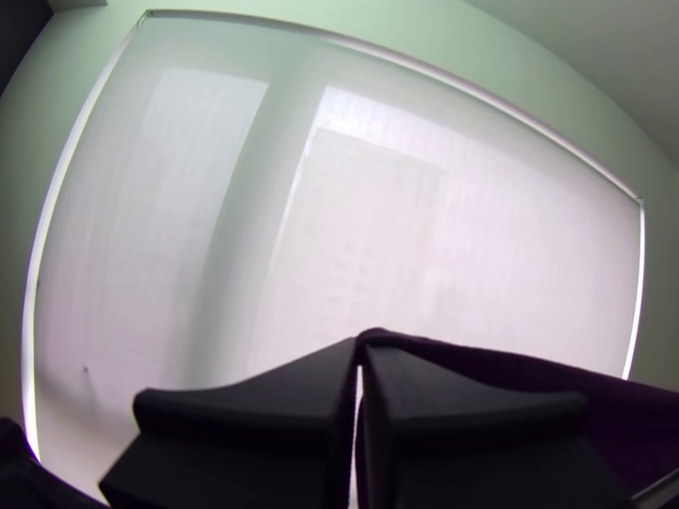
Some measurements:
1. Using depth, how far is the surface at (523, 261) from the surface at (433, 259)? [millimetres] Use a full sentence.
The real-world distance between the surface at (523, 261) and the surface at (433, 259) is approximately 268 millimetres.
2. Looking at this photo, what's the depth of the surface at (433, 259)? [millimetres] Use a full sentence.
Along the camera's viewing axis, the surface at (433, 259) is 719 millimetres out.
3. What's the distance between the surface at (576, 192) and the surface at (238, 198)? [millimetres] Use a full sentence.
A string stretched from the surface at (576, 192) to the surface at (238, 198) would measure 960 millimetres.
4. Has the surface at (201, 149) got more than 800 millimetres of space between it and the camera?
no
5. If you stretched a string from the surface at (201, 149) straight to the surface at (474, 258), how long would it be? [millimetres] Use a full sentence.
A string stretched from the surface at (201, 149) to the surface at (474, 258) would measure 688 millimetres.
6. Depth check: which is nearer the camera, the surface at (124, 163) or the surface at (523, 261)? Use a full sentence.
Of the two, the surface at (124, 163) and the surface at (523, 261), the one nearest the camera is the surface at (124, 163).
